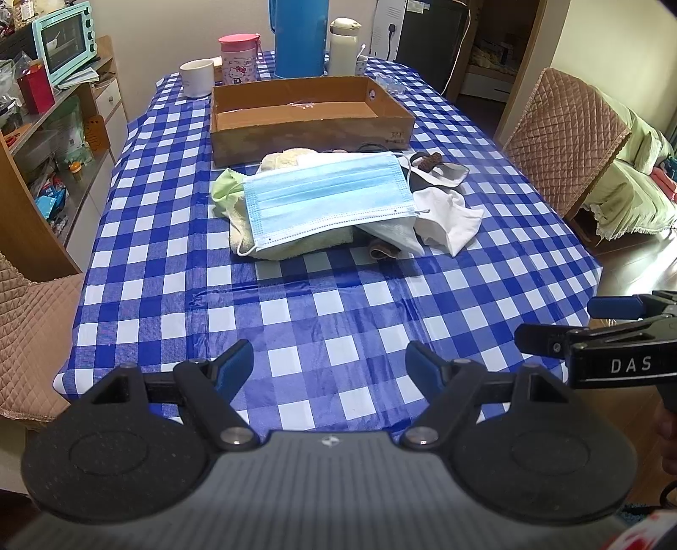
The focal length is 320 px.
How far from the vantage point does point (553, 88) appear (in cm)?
79.8

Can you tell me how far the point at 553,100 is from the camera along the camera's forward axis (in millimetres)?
817

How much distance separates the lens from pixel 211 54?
111.9 centimetres

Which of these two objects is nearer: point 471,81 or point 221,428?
point 221,428

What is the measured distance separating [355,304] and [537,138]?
111.4 centimetres

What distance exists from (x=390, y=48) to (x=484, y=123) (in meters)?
1.925

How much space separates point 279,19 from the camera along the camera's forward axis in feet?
1.818

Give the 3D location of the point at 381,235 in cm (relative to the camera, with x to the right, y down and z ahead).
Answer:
(5.4, -3.4, 32.4)

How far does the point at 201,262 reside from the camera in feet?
1.135

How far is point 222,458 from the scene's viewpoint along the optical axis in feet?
0.166

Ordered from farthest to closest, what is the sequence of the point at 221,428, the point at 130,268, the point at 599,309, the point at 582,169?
the point at 582,169 > the point at 130,268 > the point at 599,309 > the point at 221,428

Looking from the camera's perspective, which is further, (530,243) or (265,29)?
(265,29)

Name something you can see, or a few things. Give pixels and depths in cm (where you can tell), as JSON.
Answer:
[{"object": "empty cardboard box", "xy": [311, 116]}, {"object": "blue jug", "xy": [300, 38], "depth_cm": 58.0}, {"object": "dark eye mask", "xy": [429, 162], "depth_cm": 44.4}, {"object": "blue face mask", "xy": [328, 201], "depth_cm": 32.4}, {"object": "white mug", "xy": [196, 78], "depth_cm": 58.7}, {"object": "white cloth", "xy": [450, 220], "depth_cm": 39.7}]

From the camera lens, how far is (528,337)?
0.158m

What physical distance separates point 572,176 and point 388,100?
2.552 ft

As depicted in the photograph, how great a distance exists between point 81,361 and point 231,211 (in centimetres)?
25.9

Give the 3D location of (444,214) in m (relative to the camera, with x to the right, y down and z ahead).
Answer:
(0.150, -0.070, 0.389)

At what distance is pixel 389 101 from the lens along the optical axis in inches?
21.52
